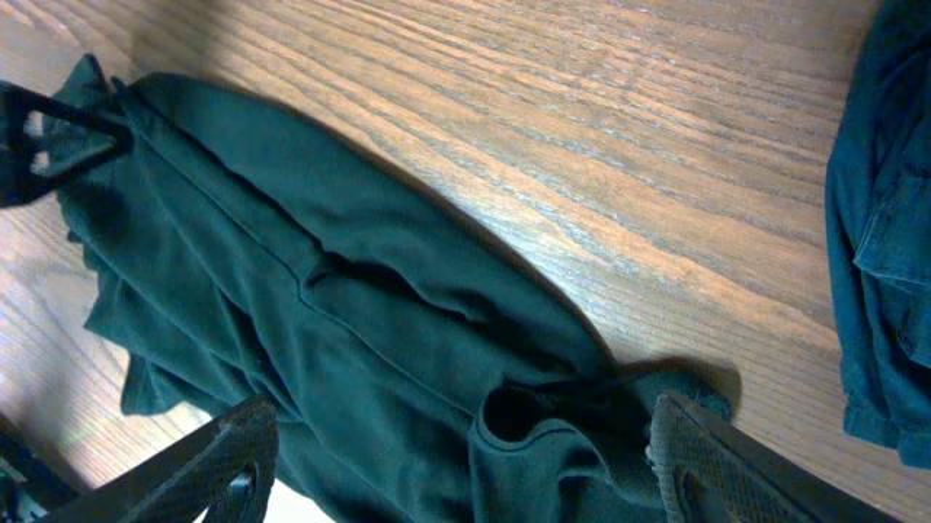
From the end effector fingertips to the soft black garment at (298, 288) it is 23 cm.
